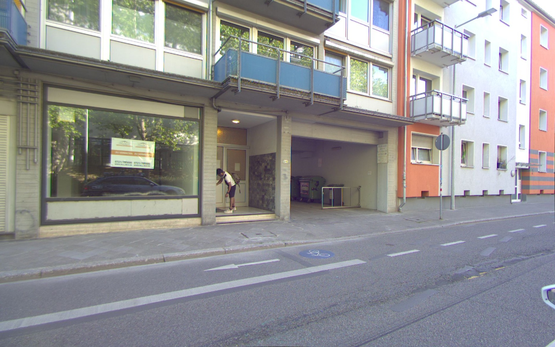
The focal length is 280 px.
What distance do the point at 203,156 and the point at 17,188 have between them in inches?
161

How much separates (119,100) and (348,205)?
32.7ft

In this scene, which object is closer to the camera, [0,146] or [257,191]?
[0,146]

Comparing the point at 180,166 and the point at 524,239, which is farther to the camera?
the point at 180,166

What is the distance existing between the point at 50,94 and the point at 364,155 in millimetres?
11515

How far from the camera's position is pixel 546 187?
20461 millimetres

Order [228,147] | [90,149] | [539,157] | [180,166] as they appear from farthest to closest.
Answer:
[539,157], [90,149], [228,147], [180,166]

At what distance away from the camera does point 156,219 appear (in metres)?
7.60

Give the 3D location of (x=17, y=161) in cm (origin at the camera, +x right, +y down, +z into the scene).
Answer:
(-566, -30, 614)

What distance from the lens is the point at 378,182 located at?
12470 mm

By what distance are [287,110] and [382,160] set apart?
204 inches

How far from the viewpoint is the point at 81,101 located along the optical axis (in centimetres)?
678

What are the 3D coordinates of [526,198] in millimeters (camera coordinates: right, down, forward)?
(16743, 1514, 19286)

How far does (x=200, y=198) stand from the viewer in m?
8.19

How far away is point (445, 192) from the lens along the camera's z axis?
14103 mm

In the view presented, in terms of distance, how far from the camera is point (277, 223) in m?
8.59

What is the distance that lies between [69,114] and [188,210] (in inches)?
144

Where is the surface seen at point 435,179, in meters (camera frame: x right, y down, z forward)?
(7.42, 0.16, 13.58)

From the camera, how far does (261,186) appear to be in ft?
34.1

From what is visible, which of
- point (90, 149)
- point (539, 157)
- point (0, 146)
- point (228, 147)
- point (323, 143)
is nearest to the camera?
point (0, 146)

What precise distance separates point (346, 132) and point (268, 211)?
475 centimetres

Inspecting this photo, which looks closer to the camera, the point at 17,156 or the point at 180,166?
the point at 17,156

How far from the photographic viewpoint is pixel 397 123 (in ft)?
39.2
